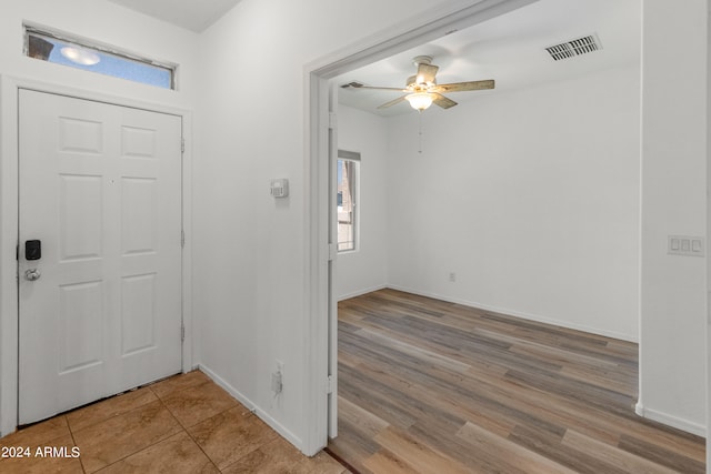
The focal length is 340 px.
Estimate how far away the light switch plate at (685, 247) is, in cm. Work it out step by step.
Opposite edges: (667, 244), (704, 247)
Physical size ≈ 23.0 cm
Apparent size = √((704 - 667)² + (247 - 244)²) = 37 px
Distance = focal length × physical size / apparent size = 340 × 23.0 / 37 = 211.4 cm
